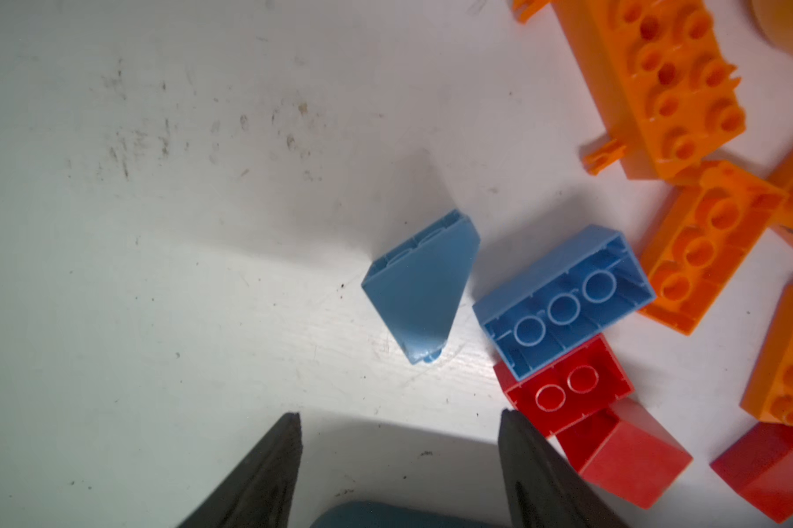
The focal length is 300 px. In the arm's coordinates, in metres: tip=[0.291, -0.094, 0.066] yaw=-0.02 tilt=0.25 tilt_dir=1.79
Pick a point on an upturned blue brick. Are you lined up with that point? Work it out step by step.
Upturned blue brick: at (564, 299)
Where the gripper would land: (407, 338)
Gap right in the picture ~ 0.067 m
Gap up in the picture ~ 0.027 m
Picture right, in the arm's axes = (cos(yaw), sin(yaw)) = (cos(-0.02), sin(-0.02)) = (1.000, -0.020)
Picture up, in the arm's axes = (-sin(yaw), cos(yaw)) = (0.020, 1.000)
Move = gap right * picture right + gap up * picture up = 0.067 * (1.000, -0.020) + 0.027 * (0.020, 1.000) = (0.068, 0.026) m
Goal = tip + move = (0.291, -0.094) + (0.068, 0.026) = (0.359, -0.068) m
Distance to move = sqrt(0.068**2 + 0.026**2) = 0.073 m
Lined up (within 0.02 m)? 0.073 >= 0.02, so no
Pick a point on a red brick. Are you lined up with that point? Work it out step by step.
Red brick: at (568, 388)
Where the gripper would land: (407, 338)
Gap right in the picture ~ 0.075 m
Gap up in the picture ~ -0.013 m
Picture right, in the arm's axes = (cos(yaw), sin(yaw)) = (cos(-0.02), sin(-0.02)) = (1.000, -0.020)
Picture up, in the arm's axes = (-sin(yaw), cos(yaw)) = (0.020, 1.000)
Move = gap right * picture right + gap up * picture up = 0.075 * (1.000, -0.020) + (-0.013) * (0.020, 1.000) = (0.075, -0.014) m
Goal = tip + move = (0.291, -0.094) + (0.075, -0.014) = (0.366, -0.108) m
Distance to move = sqrt(0.075**2 + (-0.014)**2) = 0.076 m
Lined up (within 0.02 m)? 0.076 >= 0.02, so no
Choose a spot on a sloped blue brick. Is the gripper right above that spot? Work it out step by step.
Sloped blue brick: at (421, 283)
Where the gripper would land: (407, 338)
Gap right in the picture ~ 0.006 m
Gap up in the picture ~ 0.037 m
Picture right, in the arm's axes = (cos(yaw), sin(yaw)) = (cos(-0.02), sin(-0.02)) = (1.000, -0.020)
Picture up, in the arm's axes = (-sin(yaw), cos(yaw)) = (0.020, 1.000)
Move = gap right * picture right + gap up * picture up = 0.006 * (1.000, -0.020) + 0.037 * (0.020, 1.000) = (0.007, 0.037) m
Goal = tip + move = (0.291, -0.094) + (0.007, 0.037) = (0.298, -0.057) m
Distance to move = sqrt(0.007**2 + 0.037**2) = 0.038 m
Lined up (within 0.02 m)? 0.038 >= 0.02, so no
